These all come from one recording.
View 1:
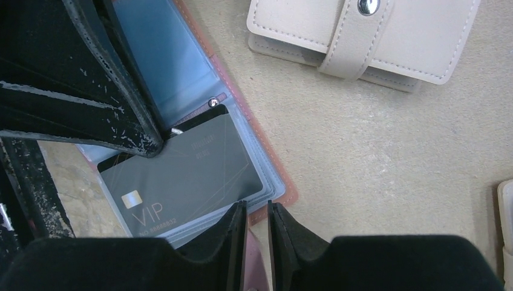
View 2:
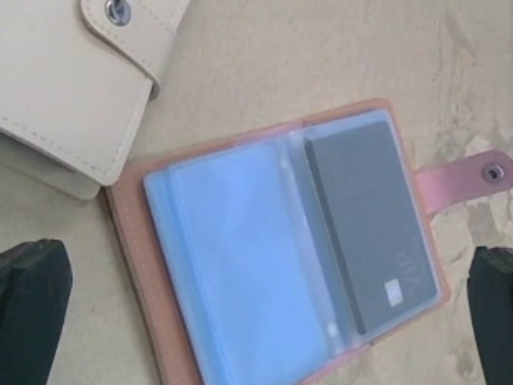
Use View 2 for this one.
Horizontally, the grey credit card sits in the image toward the right.
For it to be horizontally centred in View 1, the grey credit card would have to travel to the right.
